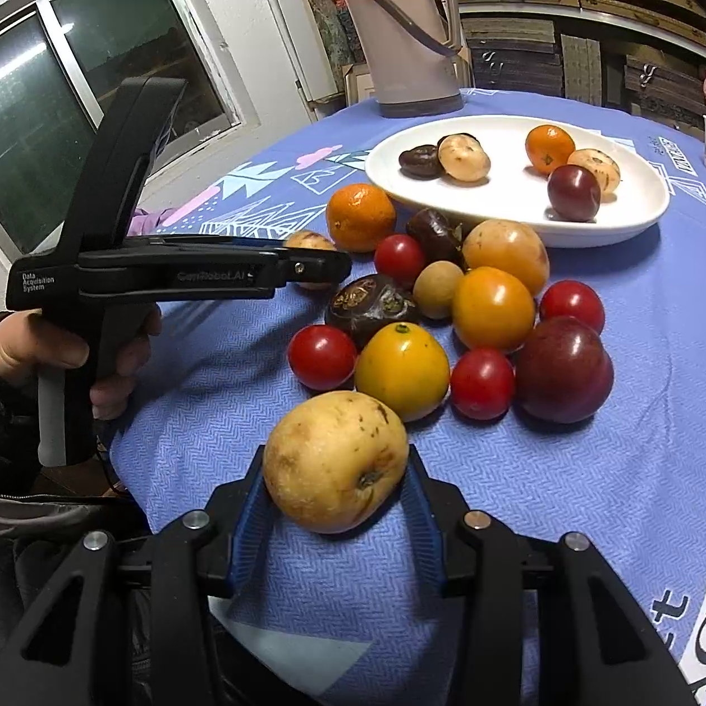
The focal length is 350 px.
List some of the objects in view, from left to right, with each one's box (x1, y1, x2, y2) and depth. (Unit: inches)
- red cherry tomato: [287, 324, 357, 391]; 5.7 in
- yellow orange fruit: [326, 184, 396, 253]; 7.9 in
- yellow orange fruit: [354, 323, 450, 422]; 4.8 in
- white oval plate: [365, 116, 670, 247]; 8.6 in
- red cherry tomato: [374, 234, 427, 288]; 6.8 in
- dark brown date: [398, 145, 443, 180]; 9.7 in
- red cherry tomato: [450, 349, 515, 420]; 4.7 in
- yellow orange fruit: [452, 267, 535, 352]; 4.9 in
- yellow orange fruit: [462, 219, 549, 296]; 5.2 in
- yellow orange fruit: [525, 124, 576, 175]; 7.7 in
- red cherry tomato: [539, 280, 606, 334]; 4.7 in

